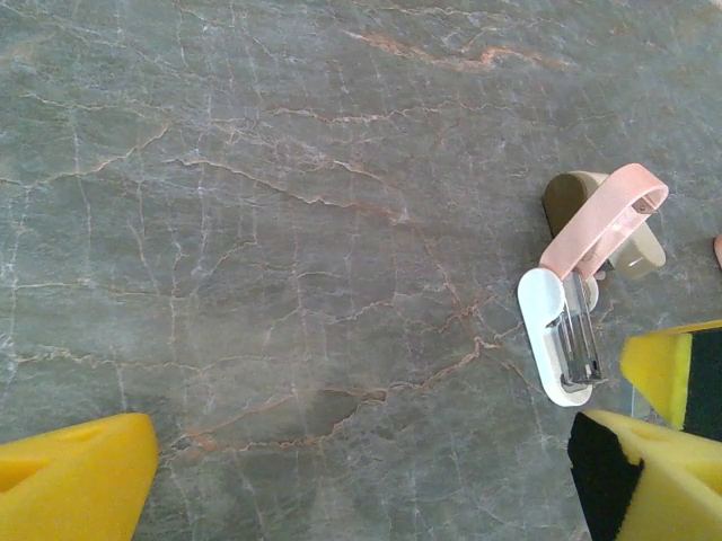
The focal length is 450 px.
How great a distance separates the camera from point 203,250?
0.524 ft

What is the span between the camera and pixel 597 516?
0.276ft

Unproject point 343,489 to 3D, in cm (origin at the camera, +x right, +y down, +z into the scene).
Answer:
(-0.4, 7.7, 15.5)

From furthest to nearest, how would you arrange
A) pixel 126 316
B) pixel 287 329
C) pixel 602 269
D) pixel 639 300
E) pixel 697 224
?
pixel 697 224 → pixel 639 300 → pixel 602 269 → pixel 287 329 → pixel 126 316

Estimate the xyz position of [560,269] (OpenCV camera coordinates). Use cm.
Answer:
(9.3, -0.1, 20.0)

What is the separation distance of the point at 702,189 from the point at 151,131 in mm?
394

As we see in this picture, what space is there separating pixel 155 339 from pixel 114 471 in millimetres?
68

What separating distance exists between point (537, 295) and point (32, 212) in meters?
0.203

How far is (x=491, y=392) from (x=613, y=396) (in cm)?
8.2

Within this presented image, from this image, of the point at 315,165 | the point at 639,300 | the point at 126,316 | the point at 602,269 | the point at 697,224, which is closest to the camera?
the point at 126,316

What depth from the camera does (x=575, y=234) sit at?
193 millimetres

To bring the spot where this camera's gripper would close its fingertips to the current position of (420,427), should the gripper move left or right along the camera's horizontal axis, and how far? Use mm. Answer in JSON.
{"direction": "right", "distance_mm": 25}

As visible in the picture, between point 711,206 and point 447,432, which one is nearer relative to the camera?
point 447,432

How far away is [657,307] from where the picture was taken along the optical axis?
27.1 centimetres

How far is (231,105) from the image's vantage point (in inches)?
7.20

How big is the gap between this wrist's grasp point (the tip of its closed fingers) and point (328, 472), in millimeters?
72

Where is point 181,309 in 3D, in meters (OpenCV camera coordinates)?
(-0.059, 0.013, 0.150)

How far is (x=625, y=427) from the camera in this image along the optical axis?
8.0 centimetres

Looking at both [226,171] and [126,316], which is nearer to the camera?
[126,316]

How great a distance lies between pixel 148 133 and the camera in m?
0.164

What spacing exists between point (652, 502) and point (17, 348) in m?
0.156

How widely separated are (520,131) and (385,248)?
133 millimetres

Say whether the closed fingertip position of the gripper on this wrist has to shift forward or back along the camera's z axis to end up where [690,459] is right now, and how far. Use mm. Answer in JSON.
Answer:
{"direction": "back", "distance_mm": 24}

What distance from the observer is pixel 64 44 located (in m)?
0.160

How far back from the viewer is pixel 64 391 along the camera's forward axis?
12.9 centimetres

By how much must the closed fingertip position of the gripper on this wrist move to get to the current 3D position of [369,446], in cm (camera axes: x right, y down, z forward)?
(0.4, 3.0, 7.1)

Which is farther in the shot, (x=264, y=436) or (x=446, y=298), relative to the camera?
(x=446, y=298)
